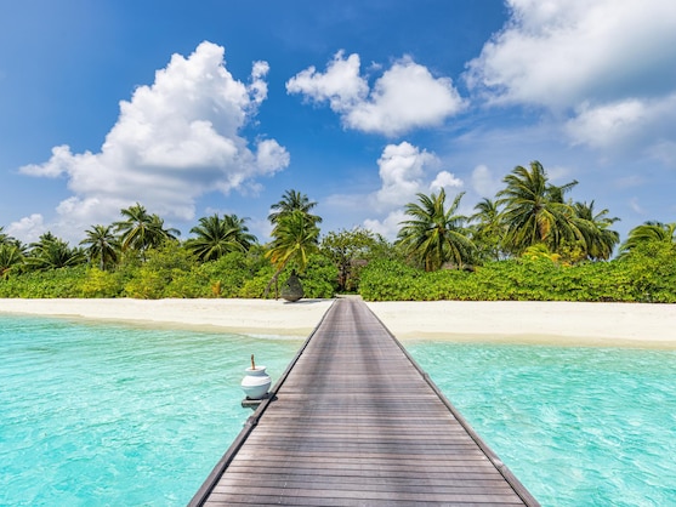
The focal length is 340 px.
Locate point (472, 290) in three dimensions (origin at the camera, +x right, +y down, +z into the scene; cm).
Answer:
(876, 242, 2201)

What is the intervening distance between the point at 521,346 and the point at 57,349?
1940cm

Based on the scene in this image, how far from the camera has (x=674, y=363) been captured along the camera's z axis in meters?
11.0

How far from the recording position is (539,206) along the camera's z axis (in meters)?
30.0

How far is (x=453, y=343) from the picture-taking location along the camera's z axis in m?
14.0

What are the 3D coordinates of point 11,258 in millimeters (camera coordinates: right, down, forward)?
(-39434, 683, 41254)

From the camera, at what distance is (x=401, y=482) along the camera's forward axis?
12.2 ft

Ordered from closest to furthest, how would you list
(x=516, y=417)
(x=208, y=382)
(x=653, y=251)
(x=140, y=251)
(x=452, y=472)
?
1. (x=452, y=472)
2. (x=516, y=417)
3. (x=208, y=382)
4. (x=653, y=251)
5. (x=140, y=251)

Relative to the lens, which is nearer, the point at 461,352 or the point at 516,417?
the point at 516,417

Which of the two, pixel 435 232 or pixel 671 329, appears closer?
pixel 671 329

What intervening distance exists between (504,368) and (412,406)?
6.52 metres

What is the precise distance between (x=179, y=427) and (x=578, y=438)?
806 cm

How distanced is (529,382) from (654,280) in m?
14.7

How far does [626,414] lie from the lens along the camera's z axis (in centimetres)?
751

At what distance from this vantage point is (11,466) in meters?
6.12

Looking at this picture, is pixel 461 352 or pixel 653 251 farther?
pixel 653 251

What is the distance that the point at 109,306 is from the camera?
26755mm

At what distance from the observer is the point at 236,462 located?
4033 mm

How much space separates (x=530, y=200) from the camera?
98.1 ft

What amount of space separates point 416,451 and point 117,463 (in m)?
5.35

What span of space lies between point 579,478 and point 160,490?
258 inches

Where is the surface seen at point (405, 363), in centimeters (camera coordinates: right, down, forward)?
(169, 273, 841)

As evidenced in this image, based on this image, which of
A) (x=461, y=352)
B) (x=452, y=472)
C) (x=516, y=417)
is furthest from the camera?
(x=461, y=352)
